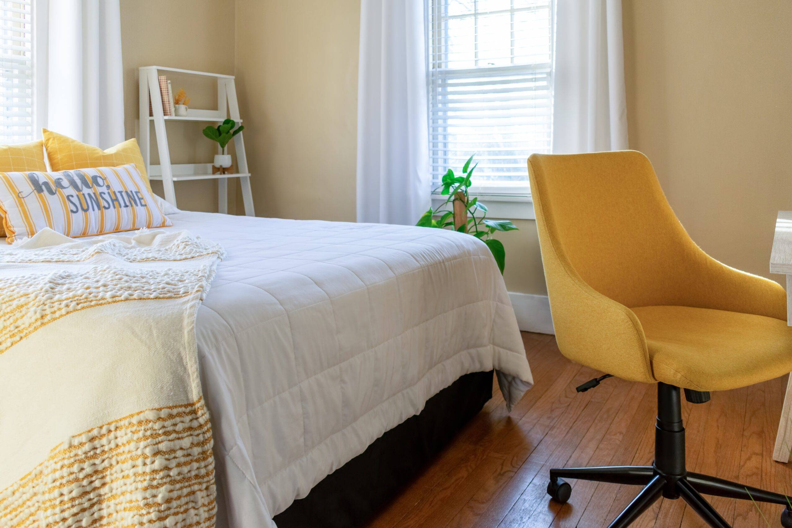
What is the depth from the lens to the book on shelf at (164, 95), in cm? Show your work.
Edge pixels: (163, 75), (164, 116)
Actual size across the view ~ 22.7 cm
Apparent size = sqrt((164 - 163)**2 + (116 - 75)**2) = 41 px
Focal length ~ 630 px
Depth = focal length * actual size / apparent size = 630 * 22.7 / 41 = 348.8 cm
